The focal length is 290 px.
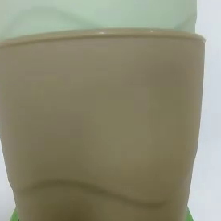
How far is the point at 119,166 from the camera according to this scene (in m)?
0.071

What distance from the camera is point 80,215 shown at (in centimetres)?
7.6

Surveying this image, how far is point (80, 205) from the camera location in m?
0.074

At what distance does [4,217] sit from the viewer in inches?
9.46

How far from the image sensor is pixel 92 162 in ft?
0.230

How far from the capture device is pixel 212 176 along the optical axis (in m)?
0.273
